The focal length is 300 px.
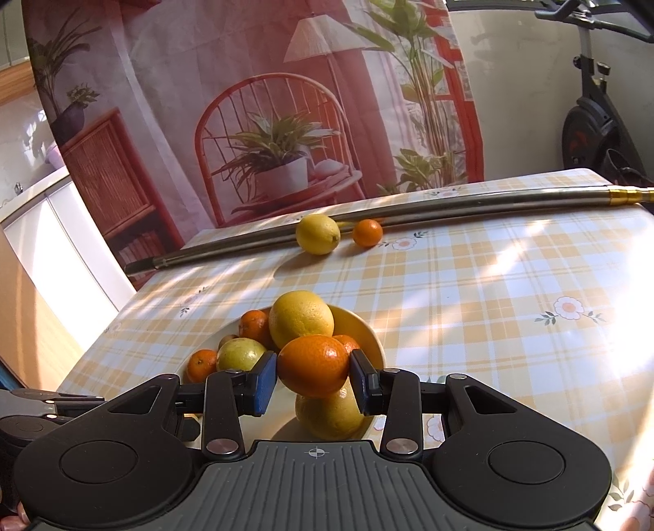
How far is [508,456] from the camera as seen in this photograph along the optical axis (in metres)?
0.045

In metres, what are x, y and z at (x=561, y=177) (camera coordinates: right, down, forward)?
(0.450, -0.196, 0.389)

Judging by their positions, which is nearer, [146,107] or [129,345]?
[129,345]

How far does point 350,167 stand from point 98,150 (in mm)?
698

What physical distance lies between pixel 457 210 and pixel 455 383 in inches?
13.72

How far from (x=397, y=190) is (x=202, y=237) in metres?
0.598

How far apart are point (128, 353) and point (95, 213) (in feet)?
1.663

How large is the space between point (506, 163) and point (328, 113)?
98.1cm

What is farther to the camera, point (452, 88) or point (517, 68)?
point (517, 68)

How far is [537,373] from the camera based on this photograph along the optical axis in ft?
0.566

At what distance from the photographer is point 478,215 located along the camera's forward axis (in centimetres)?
36.8

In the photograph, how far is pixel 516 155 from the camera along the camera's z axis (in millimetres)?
1107

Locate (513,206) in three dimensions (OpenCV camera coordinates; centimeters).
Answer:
(26.9, -10.6, 33.6)

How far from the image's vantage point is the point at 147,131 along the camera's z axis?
612mm

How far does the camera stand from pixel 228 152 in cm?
70.7

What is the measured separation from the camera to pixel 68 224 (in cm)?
99.4

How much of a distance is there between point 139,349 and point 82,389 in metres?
0.121

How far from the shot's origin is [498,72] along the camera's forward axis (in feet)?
3.011

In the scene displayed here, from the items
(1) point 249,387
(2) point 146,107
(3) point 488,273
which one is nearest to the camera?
(1) point 249,387

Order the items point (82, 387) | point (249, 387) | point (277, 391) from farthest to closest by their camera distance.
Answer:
point (82, 387), point (277, 391), point (249, 387)

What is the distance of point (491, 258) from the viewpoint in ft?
0.957

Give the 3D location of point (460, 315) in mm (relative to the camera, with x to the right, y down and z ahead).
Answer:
(131, 27, 249)

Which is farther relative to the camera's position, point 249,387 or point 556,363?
point 556,363
